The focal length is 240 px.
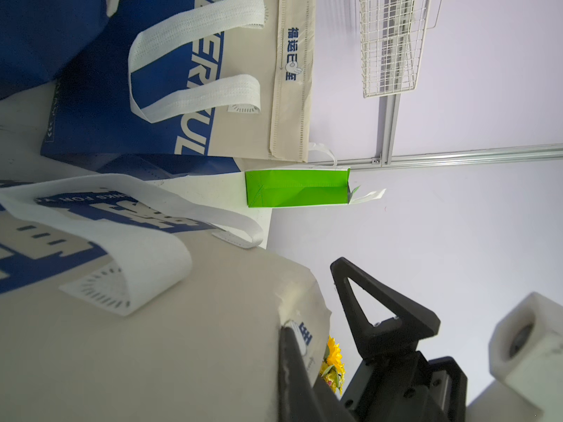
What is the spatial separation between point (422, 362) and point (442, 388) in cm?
2.5

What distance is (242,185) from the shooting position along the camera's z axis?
0.641 meters

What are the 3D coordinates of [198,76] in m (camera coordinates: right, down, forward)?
(-0.079, -0.119, 0.224)

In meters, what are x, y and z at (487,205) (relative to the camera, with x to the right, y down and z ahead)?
(0.618, -0.017, 0.715)

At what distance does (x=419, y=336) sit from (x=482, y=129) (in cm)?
76.2

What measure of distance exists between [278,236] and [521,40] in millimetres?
765

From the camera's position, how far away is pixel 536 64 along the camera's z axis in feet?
1.672

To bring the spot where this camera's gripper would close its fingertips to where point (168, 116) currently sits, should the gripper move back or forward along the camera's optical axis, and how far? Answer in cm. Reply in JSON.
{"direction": "forward", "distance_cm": 10.5}

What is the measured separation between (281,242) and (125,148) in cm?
70.0

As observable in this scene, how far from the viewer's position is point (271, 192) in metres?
0.641

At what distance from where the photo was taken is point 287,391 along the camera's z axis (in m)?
0.066

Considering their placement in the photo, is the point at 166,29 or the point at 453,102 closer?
the point at 166,29

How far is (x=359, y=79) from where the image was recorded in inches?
23.37

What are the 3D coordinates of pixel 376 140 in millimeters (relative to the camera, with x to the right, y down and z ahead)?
(310, -215, 774)

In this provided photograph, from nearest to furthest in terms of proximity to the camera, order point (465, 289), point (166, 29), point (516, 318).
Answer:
point (516, 318), point (166, 29), point (465, 289)

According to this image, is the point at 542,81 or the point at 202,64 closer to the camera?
the point at 202,64

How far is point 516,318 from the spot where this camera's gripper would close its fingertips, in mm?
112

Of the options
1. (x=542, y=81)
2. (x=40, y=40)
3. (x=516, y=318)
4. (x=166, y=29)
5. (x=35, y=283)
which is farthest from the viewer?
(x=542, y=81)

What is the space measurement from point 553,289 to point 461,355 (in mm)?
277

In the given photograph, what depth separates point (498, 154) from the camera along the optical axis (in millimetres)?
731

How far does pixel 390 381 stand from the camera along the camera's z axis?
163mm

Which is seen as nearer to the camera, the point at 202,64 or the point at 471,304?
the point at 202,64

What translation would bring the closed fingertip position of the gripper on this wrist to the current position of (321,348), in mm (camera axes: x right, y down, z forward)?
(18, 9, 12)

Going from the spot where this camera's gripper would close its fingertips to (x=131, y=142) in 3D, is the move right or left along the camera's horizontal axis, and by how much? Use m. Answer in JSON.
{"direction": "left", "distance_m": 0.134}

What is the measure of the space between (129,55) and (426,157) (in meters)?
0.846

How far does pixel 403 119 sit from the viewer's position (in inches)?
27.00

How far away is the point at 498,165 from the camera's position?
0.743 meters
